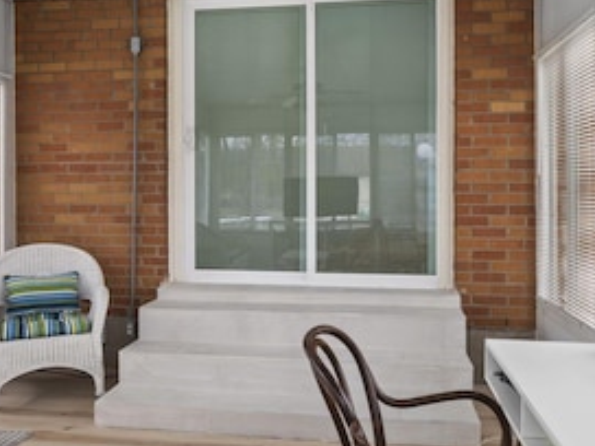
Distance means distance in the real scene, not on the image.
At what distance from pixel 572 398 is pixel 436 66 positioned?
317 centimetres

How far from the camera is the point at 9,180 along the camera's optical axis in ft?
15.8

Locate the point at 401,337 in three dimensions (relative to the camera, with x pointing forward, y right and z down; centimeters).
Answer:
(398, 61, 68)

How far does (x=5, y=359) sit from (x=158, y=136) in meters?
1.78

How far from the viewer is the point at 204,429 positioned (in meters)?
3.61

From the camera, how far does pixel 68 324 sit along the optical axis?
13.2ft

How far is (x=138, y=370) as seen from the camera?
3.88 meters

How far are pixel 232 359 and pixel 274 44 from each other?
7.10ft

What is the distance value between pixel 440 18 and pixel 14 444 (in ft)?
11.7

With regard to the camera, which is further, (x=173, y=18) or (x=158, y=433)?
(x=173, y=18)

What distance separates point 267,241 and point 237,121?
0.86 meters

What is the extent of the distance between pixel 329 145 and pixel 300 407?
1773mm

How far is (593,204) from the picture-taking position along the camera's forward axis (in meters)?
3.24

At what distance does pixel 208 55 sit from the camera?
15.3 feet

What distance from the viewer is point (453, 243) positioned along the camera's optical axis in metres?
4.41

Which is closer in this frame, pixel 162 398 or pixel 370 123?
pixel 162 398

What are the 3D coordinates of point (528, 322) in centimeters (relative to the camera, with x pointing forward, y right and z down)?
(436, 149, 64)

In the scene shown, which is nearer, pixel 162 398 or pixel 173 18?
pixel 162 398

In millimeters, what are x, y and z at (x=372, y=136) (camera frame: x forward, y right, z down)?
(4475, 501, -580)

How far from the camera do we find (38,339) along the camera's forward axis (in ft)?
12.9

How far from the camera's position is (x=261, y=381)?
147 inches
